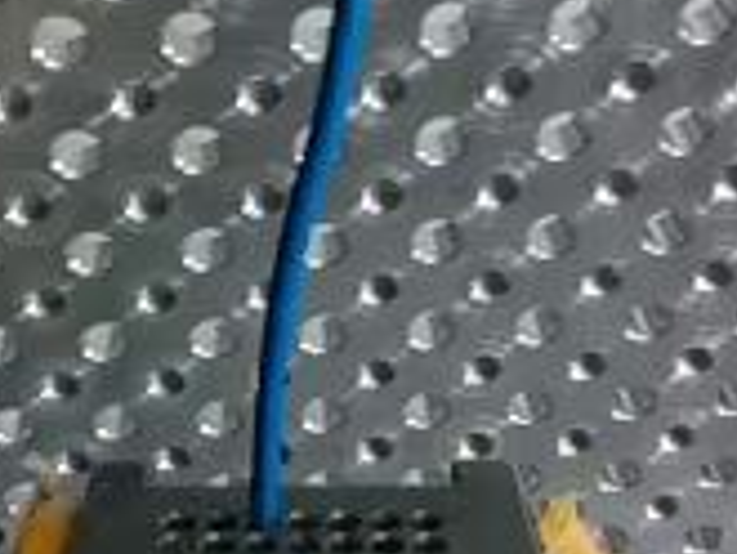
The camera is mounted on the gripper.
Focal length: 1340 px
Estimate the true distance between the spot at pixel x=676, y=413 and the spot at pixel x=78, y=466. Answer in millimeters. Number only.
118

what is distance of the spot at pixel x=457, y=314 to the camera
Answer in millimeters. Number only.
247

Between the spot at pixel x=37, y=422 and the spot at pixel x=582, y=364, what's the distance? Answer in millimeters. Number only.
105

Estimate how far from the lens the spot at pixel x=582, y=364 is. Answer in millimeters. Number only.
259

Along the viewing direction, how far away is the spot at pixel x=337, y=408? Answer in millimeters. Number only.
260

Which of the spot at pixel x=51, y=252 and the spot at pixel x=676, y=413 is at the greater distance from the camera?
spot at pixel x=676, y=413

